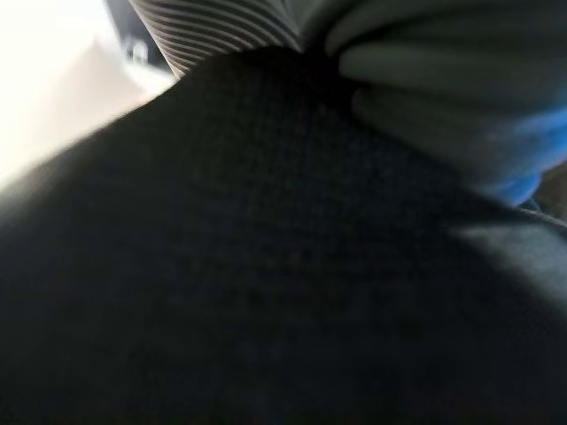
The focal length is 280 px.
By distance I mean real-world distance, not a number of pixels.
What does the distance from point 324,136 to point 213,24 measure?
1.96 inches

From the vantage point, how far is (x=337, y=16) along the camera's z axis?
5.2cm

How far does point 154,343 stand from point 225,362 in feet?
0.04

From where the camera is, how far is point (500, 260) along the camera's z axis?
0.05 meters

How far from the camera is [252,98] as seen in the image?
60mm

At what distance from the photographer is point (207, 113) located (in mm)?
59

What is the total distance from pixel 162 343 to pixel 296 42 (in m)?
0.07

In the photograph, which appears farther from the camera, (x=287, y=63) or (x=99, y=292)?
(x=287, y=63)

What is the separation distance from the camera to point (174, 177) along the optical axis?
5.3 centimetres

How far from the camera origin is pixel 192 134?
0.186 feet

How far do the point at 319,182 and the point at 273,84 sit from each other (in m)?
0.03

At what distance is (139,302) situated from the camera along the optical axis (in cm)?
4.3

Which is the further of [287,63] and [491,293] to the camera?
[287,63]

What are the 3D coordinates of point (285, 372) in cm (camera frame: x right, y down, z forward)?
(0.0, 2.0, 3.9)

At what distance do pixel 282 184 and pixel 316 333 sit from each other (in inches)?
1.08

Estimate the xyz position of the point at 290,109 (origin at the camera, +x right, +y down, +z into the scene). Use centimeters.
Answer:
(0.1, -2.6, 6.1)

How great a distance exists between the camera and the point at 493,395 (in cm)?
3.9

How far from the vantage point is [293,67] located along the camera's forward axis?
0.219ft

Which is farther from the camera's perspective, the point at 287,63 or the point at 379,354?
the point at 287,63

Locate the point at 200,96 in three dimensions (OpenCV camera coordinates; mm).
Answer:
(-19, -29, 60)

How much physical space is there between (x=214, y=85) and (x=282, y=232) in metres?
0.04
